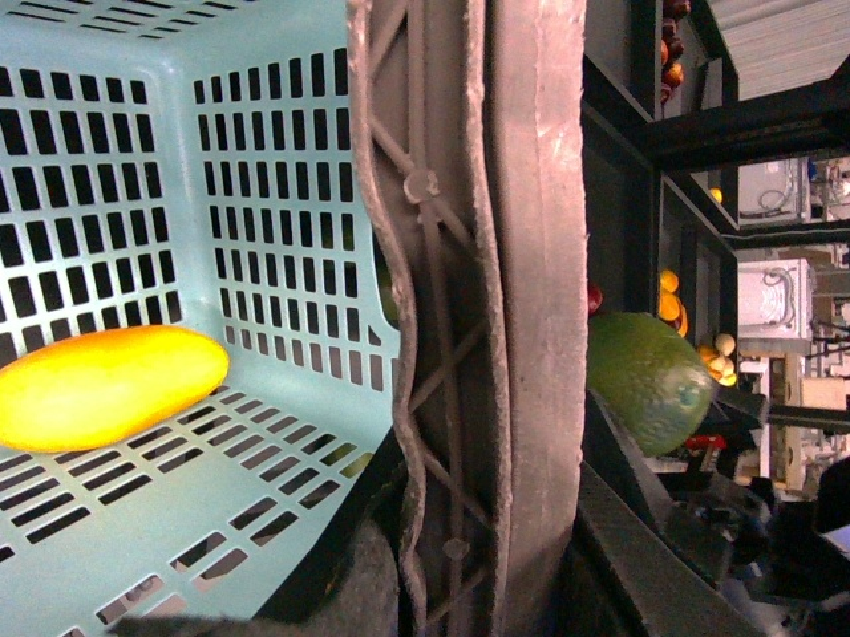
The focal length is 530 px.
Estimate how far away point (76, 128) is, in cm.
27.9
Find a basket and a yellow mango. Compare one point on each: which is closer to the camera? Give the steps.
Basket: pixel (178, 182), depth ≈ 32.7 cm
Yellow mango: pixel (89, 390), depth ≈ 26.7 cm
Depths: 26.7 < 32.7
Answer: yellow mango
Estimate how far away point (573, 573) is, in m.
0.07
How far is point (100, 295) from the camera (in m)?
0.30
